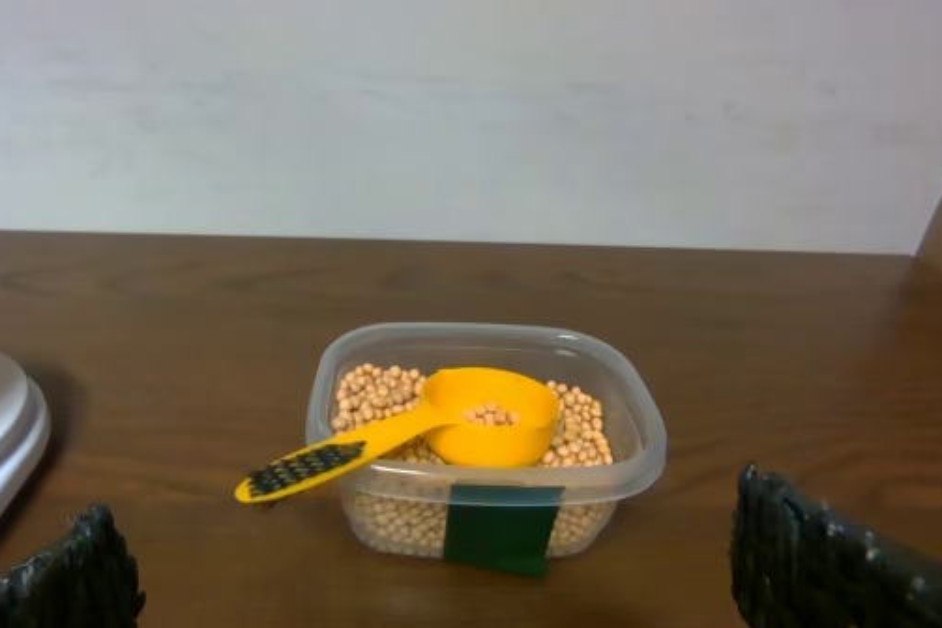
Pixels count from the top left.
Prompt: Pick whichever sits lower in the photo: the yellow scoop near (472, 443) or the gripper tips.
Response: The gripper tips are lower in the photo.

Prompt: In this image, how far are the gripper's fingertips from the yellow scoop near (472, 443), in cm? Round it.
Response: Close to 17 cm.

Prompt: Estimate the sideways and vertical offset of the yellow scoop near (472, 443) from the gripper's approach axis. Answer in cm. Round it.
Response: The gripper should go 3 cm to the right and 8 cm down.

